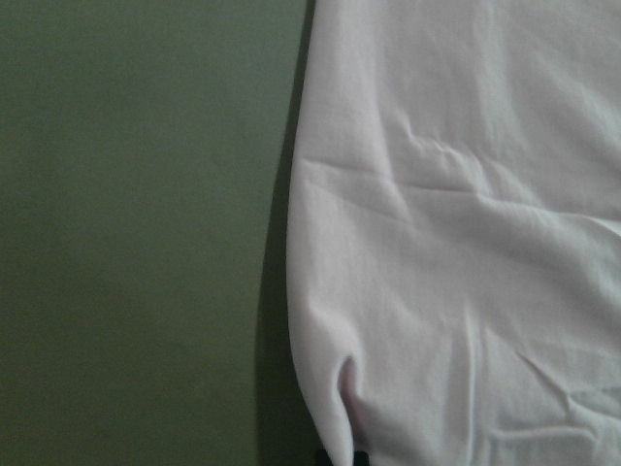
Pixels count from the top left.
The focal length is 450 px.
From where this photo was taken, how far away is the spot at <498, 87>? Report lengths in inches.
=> 7.5
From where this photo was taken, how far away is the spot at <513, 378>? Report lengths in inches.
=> 6.9
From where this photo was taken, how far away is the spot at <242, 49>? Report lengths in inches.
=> 6.7
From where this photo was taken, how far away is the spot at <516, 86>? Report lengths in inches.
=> 7.6
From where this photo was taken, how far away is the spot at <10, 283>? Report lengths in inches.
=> 5.8
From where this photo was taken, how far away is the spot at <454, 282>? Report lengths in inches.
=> 6.9
